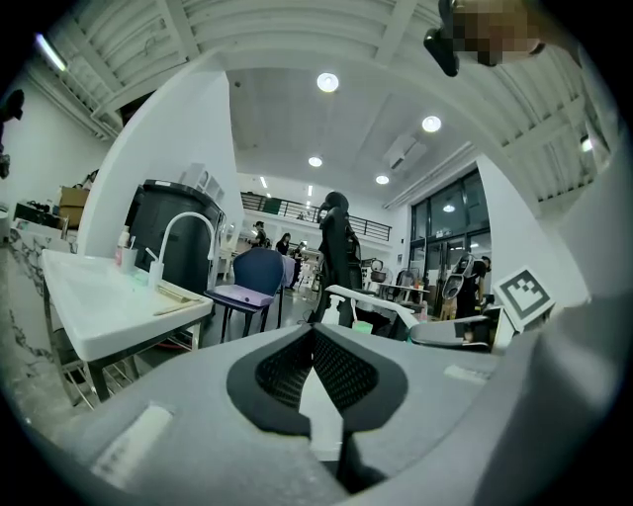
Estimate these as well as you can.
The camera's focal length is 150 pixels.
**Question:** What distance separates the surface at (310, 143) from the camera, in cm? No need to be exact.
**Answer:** Around 470cm.

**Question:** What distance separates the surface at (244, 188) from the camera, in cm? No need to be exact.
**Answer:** Around 605cm.

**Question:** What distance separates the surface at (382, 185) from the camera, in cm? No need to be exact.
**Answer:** Around 584cm.

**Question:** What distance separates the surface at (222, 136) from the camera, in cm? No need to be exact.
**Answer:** Around 216cm.

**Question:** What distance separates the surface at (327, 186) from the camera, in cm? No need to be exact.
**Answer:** Around 642cm.

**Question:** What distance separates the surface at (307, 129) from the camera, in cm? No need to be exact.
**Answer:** Around 418cm.

